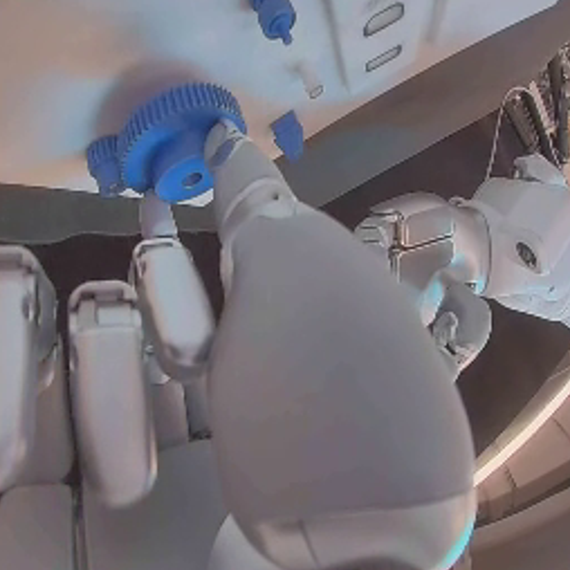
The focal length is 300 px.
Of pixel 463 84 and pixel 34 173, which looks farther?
pixel 463 84

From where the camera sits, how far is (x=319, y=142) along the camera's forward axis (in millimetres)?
291

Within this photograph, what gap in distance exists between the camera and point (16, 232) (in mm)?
155

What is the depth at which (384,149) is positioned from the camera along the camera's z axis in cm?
43.1

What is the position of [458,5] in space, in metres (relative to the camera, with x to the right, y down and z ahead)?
(0.111, -0.131, 0.137)

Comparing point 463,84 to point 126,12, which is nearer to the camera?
point 126,12

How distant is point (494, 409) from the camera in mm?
1168

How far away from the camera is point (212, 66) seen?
4.86 inches

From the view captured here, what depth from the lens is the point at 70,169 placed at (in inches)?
5.27

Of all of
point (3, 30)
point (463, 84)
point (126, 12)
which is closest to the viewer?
point (3, 30)

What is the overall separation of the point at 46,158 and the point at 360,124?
278mm

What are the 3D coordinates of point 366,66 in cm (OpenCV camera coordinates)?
(5.5, -10.9, 16.9)

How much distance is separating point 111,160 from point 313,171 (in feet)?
0.947

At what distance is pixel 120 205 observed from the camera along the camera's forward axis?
207 mm

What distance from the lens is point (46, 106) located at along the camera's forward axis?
0.087 m

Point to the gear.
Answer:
(169, 140)

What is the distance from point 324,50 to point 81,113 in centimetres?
13.0

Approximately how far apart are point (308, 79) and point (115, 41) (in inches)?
4.10
